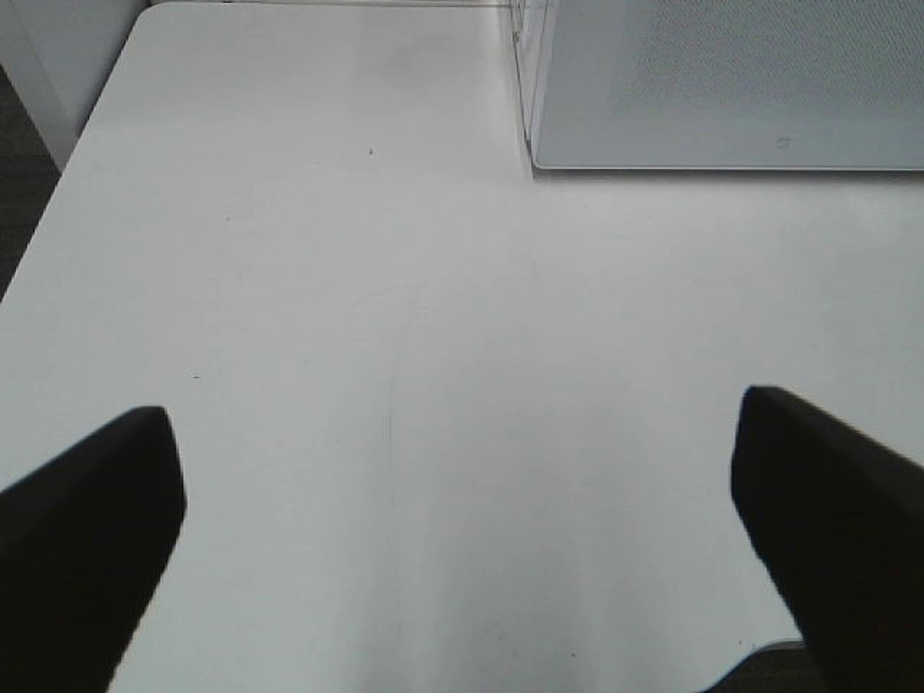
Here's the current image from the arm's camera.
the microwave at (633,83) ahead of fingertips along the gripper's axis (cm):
39
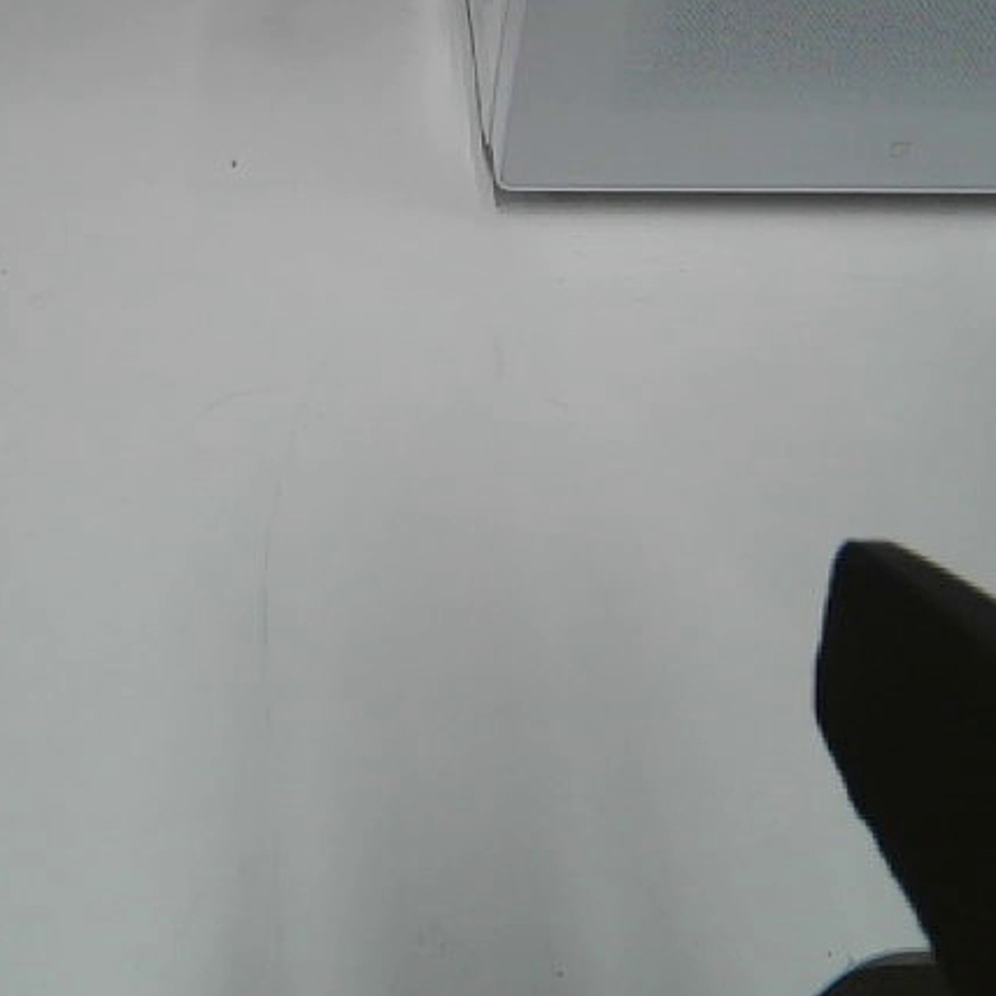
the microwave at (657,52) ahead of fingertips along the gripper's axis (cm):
40
